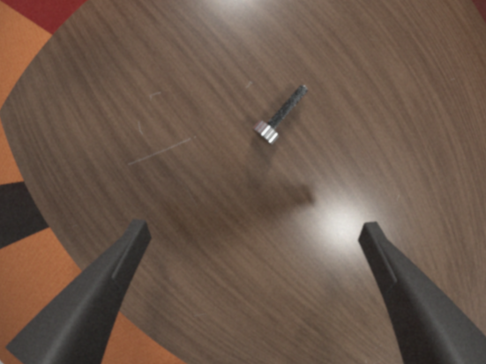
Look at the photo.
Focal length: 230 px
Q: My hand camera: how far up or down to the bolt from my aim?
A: 44 mm up
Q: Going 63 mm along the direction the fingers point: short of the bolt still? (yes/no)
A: no
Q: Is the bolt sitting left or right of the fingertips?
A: right
